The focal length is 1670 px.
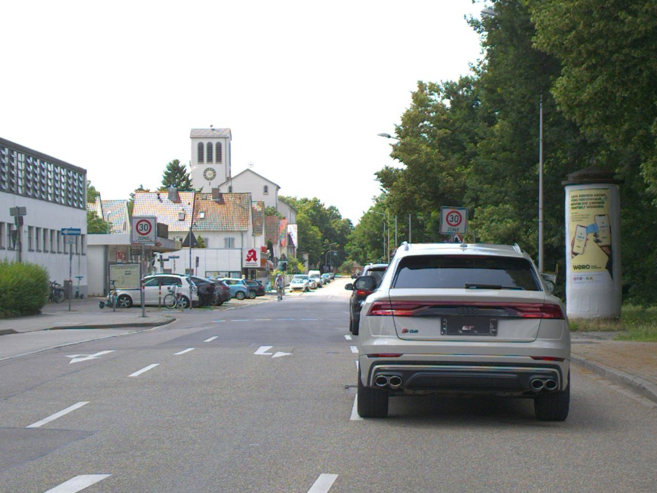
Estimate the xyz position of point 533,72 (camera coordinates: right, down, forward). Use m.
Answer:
(5.44, -4.58, 44.31)

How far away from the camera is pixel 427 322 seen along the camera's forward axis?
1461 cm

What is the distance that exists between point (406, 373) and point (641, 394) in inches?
224

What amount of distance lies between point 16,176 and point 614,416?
61079mm

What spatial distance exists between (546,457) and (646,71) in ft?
39.3

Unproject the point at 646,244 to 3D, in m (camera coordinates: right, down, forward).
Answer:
(9.67, -0.07, 50.90)

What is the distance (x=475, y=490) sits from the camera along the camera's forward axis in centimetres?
1084

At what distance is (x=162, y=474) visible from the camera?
1155cm

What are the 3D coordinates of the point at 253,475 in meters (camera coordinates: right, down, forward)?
(-0.52, 1.56, 11.46)

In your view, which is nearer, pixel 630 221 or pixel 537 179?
pixel 630 221

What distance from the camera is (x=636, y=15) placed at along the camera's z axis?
2292cm

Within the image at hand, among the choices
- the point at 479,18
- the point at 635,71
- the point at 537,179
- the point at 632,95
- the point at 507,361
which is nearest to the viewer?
the point at 507,361

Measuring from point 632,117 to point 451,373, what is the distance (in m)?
11.9

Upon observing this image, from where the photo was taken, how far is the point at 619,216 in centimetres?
4408

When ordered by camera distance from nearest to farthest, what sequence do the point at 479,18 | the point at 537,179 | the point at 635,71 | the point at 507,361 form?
1. the point at 507,361
2. the point at 635,71
3. the point at 479,18
4. the point at 537,179

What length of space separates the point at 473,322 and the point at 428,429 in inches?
42.9

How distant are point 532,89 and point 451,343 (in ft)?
114

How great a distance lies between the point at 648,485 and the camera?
11.3m

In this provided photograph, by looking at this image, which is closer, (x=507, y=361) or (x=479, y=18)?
(x=507, y=361)

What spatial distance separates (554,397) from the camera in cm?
1467

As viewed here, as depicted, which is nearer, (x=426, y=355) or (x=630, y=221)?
(x=426, y=355)

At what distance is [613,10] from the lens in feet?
78.0

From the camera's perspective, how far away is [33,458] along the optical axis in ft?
42.3
